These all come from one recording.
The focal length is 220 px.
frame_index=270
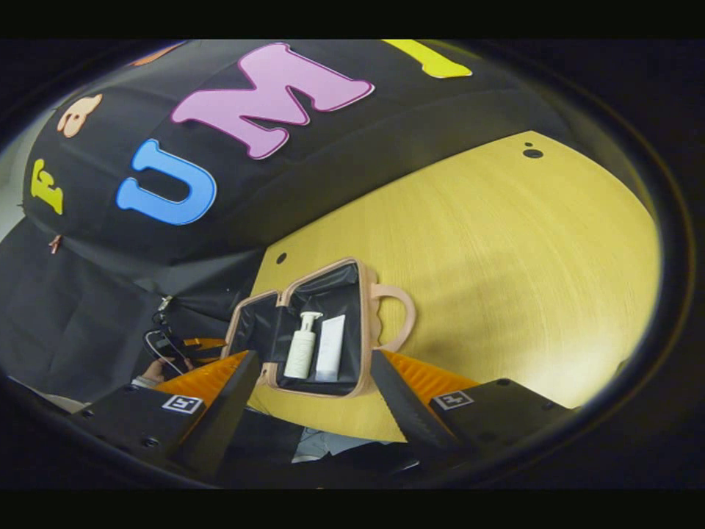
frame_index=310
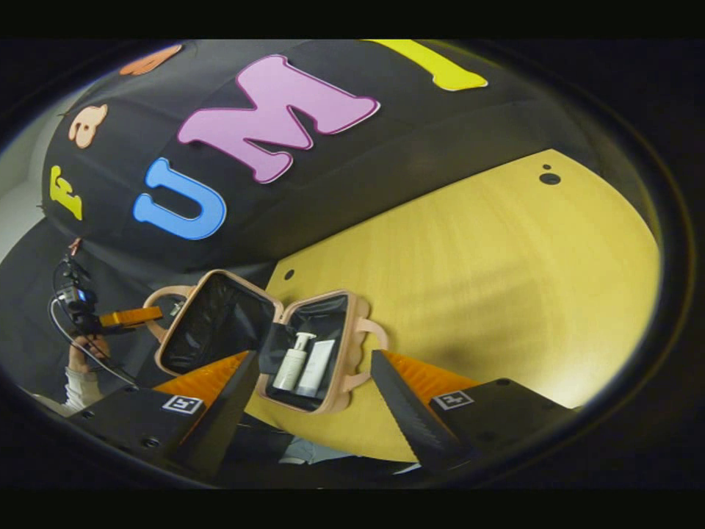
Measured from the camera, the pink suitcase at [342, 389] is 0.326 m away.
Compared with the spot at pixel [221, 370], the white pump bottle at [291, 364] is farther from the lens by 0.336 m.
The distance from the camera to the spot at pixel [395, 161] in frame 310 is 0.465 m.
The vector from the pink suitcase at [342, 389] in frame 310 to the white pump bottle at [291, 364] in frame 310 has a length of 0.163 m.
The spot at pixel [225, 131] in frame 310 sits 0.339 m from the camera.
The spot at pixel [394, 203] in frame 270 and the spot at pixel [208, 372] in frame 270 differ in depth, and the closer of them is the spot at pixel [208, 372] in frame 270.
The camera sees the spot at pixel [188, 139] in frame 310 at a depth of 0.321 m.
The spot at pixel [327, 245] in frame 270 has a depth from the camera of 0.649 m.
